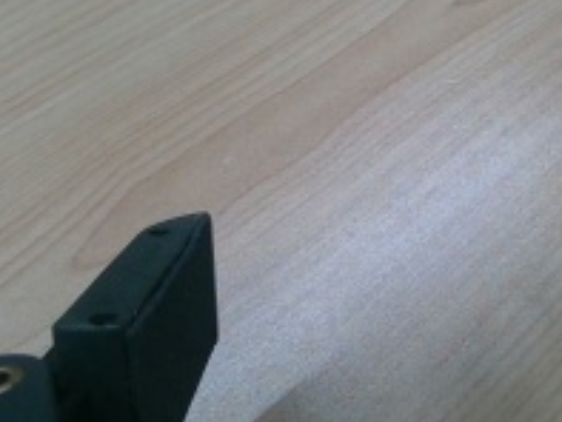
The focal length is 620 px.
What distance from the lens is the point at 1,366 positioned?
70 millimetres

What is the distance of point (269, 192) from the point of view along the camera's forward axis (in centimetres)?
15.0

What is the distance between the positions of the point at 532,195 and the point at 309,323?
0.195ft

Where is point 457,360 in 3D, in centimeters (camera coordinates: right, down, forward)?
(3.5, 2.9, 11.8)

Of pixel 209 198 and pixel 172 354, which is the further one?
pixel 209 198

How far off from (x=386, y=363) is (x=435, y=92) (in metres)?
0.08

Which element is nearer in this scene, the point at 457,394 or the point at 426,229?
the point at 457,394

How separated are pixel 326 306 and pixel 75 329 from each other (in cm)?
6.9

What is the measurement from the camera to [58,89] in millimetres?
181

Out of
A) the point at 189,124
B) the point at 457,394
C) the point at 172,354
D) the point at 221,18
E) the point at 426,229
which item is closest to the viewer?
the point at 172,354

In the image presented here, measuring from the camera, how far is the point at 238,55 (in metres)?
0.18

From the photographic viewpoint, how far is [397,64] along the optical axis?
17.0 centimetres

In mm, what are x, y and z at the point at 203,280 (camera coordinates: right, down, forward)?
(-11, 11, 96)

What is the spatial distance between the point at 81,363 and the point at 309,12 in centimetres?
14.5

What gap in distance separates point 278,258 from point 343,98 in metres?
0.05

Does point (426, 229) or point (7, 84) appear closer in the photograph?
point (426, 229)

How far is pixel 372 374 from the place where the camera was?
119mm

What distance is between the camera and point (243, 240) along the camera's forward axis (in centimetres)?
14.2

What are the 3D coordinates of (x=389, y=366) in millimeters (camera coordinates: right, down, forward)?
(21, 30, 119)

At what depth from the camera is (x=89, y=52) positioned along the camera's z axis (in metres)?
0.19

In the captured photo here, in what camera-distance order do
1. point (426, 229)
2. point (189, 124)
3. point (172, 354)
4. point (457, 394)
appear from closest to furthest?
1. point (172, 354)
2. point (457, 394)
3. point (426, 229)
4. point (189, 124)

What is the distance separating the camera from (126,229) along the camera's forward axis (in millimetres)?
149

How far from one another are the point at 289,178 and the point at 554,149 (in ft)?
0.21
